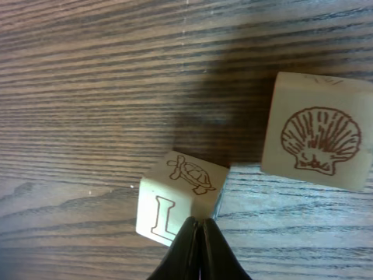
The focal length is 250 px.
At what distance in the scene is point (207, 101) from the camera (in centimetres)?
11.1

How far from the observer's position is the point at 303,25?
0.287 feet

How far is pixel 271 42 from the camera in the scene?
0.305 ft

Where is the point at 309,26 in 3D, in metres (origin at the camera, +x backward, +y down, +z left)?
(-0.087, -0.040, -0.044)

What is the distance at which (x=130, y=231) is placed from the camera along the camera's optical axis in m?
0.158

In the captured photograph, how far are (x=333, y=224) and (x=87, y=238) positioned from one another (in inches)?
6.01

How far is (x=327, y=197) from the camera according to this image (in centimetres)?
10.5

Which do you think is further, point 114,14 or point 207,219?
point 114,14

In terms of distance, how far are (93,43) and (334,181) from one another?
0.382 ft

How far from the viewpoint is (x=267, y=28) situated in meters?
0.092

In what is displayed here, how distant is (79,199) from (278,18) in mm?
151

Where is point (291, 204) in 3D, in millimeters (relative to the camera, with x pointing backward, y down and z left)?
(-113, 29, -48)

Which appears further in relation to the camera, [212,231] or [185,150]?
[185,150]

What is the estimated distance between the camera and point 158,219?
10.6 cm

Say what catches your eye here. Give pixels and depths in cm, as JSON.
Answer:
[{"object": "brown shell drawing", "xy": [325, 140], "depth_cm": 7.0}]

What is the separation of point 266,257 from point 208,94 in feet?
0.289

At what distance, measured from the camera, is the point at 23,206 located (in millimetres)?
191

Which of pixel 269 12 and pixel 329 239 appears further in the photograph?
pixel 329 239
